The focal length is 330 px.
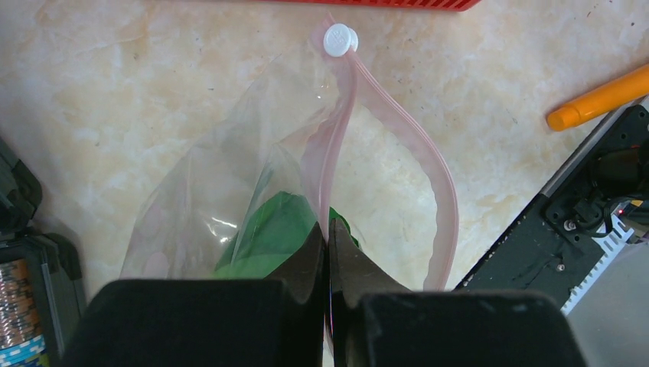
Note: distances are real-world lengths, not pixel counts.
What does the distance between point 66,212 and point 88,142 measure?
2.95 inches

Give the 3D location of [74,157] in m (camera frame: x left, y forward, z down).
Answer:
(0.264, 0.338, -0.027)

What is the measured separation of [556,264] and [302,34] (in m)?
0.416

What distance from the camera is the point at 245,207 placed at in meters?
0.354

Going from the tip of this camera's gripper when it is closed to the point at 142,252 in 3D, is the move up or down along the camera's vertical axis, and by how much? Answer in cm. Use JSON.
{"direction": "down", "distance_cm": 5.4}

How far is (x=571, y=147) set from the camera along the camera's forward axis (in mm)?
421

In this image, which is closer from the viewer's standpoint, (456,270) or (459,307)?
(459,307)

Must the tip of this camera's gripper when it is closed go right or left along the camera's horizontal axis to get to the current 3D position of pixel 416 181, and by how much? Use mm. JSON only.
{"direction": "right", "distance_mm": 102}

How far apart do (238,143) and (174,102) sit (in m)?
0.080

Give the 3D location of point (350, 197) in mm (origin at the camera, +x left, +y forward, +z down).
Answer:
(-24, 379, 16)

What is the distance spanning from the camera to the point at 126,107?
0.346 meters

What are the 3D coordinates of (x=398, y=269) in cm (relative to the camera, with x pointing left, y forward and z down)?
(-8.0, 38.6, 10.0)

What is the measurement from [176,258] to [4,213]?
0.470ft

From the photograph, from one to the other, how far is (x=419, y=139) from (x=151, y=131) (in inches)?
11.76

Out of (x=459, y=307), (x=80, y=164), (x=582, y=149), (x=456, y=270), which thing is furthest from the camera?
(x=582, y=149)

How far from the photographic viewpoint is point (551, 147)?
41.6 cm

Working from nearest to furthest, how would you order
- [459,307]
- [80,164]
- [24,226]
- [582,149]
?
[459,307] → [24,226] → [80,164] → [582,149]

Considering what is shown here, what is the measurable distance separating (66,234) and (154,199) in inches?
3.61

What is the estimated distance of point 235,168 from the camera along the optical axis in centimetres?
35.9

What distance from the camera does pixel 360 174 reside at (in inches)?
15.02

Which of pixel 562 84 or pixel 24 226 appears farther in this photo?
pixel 562 84

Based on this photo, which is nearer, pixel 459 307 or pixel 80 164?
pixel 459 307

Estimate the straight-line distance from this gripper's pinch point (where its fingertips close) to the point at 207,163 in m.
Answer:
0.249

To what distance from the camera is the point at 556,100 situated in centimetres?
41.8

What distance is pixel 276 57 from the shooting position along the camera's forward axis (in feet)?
1.208

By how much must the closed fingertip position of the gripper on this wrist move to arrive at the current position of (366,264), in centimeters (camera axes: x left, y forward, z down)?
(-1.1, -5.4, 0.4)

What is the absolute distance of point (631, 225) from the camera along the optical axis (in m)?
0.428
